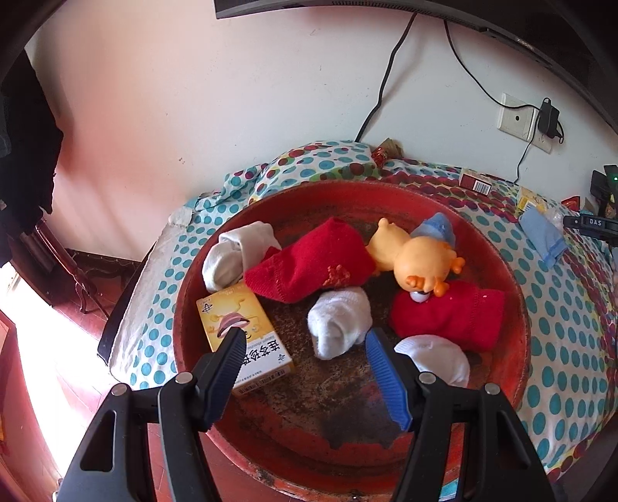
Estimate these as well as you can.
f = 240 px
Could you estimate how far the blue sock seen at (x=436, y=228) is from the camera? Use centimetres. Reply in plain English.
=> Relative to the camera, the blue sock seen at (x=436, y=228) sits at a depth of 19.9cm.
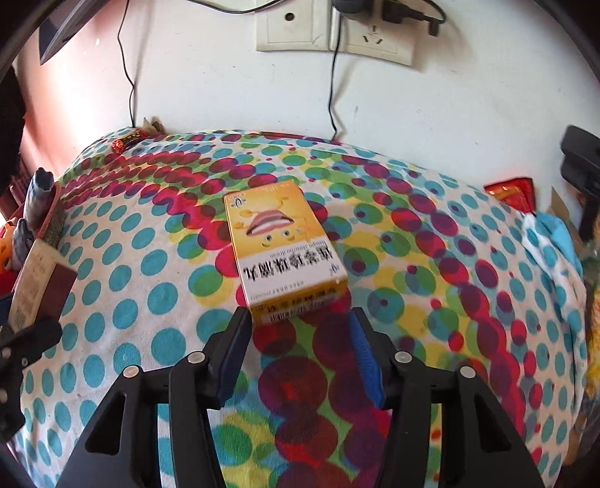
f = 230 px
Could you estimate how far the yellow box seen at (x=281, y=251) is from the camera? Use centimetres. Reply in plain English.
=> Relative to the camera, the yellow box seen at (x=281, y=251) sits at a depth of 11.7cm.
